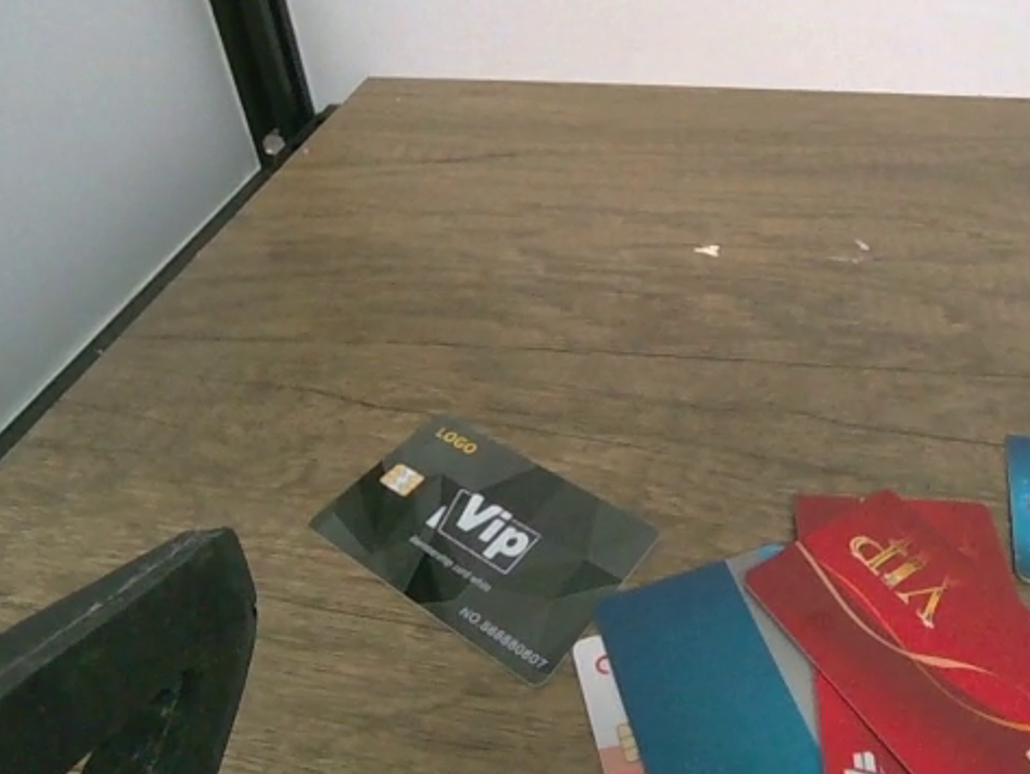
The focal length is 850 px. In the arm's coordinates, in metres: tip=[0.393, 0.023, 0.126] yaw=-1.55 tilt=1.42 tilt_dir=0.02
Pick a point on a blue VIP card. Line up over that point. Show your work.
Blue VIP card: pixel (713, 681)
Where the gripper would land: below the image
Error right in the image ≈ 0.016 m
Error up in the image ≈ 0.054 m
Image right, in the arm's axes = (cos(yaw), sin(yaw)) = (cos(-1.55), sin(-1.55)) = (0.021, -1.000)
Image up, in the arm's axes = (-sin(yaw), cos(yaw)) = (1.000, 0.021)
Move = error right * image right + error up * image up = 0.016 * (0.021, -1.000) + 0.054 * (1.000, 0.021) = (0.054, -0.015) m
Target = tip + move = (0.393, 0.023) + (0.054, -0.015) = (0.447, 0.008) m
Distance to move = sqrt(0.054^2 + (-0.015)^2) = 0.056 m
Already lined up (within 0.02 m)? 0.056 >= 0.02, so no
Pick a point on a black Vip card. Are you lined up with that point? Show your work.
Black Vip card: pixel (483, 535)
Where the gripper would land: below the image
Error right in the image ≈ -0.045 m
Error up in the image ≈ 0.097 m
Image right, in the arm's axes = (cos(yaw), sin(yaw)) = (cos(-1.55), sin(-1.55)) = (0.021, -1.000)
Image up, in the arm's axes = (-sin(yaw), cos(yaw)) = (1.000, 0.021)
Move = error right * image right + error up * image up = -0.045 * (0.021, -1.000) + 0.097 * (1.000, 0.021) = (0.096, 0.047) m
Target = tip + move = (0.393, 0.023) + (0.096, 0.047) = (0.489, 0.070) m
Distance to move = sqrt(0.096^2 + 0.047^2) = 0.107 m
Lined up (within 0.02 m)? 0.107 >= 0.02, so no
